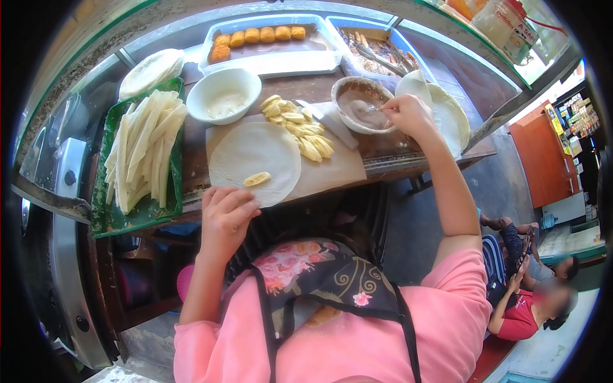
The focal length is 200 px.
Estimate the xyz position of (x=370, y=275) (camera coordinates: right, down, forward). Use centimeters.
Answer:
(8.4, 11.6, 25.9)

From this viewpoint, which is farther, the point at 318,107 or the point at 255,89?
the point at 318,107

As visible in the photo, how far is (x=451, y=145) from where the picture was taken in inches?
15.14

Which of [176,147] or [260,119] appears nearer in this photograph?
[176,147]

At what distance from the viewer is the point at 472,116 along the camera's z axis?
0.621 metres

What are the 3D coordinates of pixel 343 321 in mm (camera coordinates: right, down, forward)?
(40, 163, 215)

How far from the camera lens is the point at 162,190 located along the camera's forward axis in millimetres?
282

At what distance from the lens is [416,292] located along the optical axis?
0.749ft

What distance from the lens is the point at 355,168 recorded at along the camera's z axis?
0.379m

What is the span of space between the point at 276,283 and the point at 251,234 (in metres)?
0.258

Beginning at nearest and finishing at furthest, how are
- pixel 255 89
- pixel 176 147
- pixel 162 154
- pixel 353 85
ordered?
pixel 162 154
pixel 176 147
pixel 255 89
pixel 353 85

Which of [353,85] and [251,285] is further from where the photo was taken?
[353,85]

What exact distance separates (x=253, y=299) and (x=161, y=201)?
0.240 m

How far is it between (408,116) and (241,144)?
1.010ft

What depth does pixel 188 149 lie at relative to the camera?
337 millimetres

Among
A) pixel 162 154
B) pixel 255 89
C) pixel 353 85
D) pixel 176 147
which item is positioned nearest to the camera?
pixel 162 154

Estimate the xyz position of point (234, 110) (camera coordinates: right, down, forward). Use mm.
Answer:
(-167, -184, 371)

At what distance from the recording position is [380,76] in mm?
423

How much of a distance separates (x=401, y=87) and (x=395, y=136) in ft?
0.410

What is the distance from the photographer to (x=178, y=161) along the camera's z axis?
0.309 m

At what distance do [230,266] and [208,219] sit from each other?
0.969 feet

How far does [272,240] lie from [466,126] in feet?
2.019

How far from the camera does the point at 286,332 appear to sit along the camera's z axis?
19.2cm
